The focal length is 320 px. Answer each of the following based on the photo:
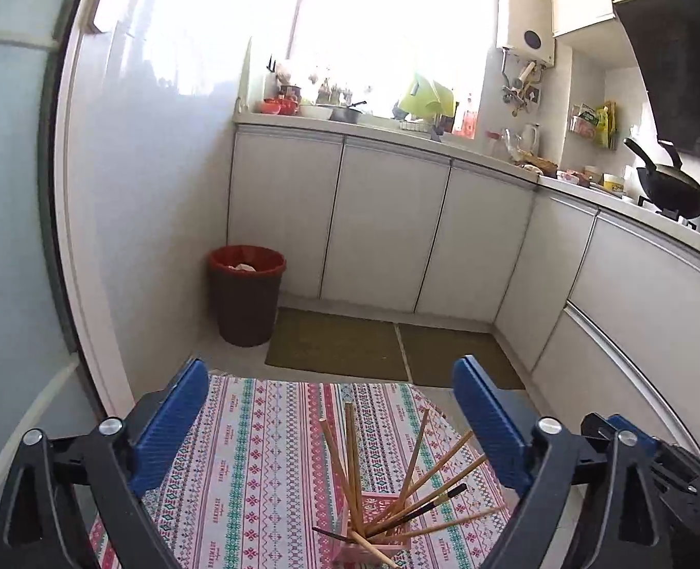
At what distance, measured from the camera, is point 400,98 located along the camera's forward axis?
1301mm

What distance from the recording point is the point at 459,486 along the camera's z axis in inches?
10.15

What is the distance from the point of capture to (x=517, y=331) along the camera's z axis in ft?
3.844

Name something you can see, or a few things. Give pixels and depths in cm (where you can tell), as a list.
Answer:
- chopsticks (413,460)
- patterned tablecloth (250,453): 43.0 cm
- pink holder (374,531): 29.7 cm

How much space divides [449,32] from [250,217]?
4.926ft

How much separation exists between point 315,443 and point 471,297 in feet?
3.401

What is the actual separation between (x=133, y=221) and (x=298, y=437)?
51.7 centimetres

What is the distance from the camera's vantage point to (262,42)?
3.176 feet

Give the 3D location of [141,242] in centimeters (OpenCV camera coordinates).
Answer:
(-44.4, -8.8, 57.0)

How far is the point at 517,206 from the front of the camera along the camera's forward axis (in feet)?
3.721

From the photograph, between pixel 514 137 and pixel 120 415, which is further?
pixel 514 137

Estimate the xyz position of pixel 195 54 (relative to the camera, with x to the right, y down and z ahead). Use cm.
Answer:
(-37.0, -55.9, 55.4)

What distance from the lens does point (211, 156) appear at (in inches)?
33.66

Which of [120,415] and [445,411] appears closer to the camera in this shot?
[120,415]

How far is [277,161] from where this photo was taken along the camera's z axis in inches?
41.59

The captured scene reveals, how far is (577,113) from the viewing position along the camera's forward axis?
1.108m

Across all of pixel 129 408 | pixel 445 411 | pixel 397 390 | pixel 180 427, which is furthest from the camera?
pixel 445 411

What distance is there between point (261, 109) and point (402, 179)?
598 millimetres
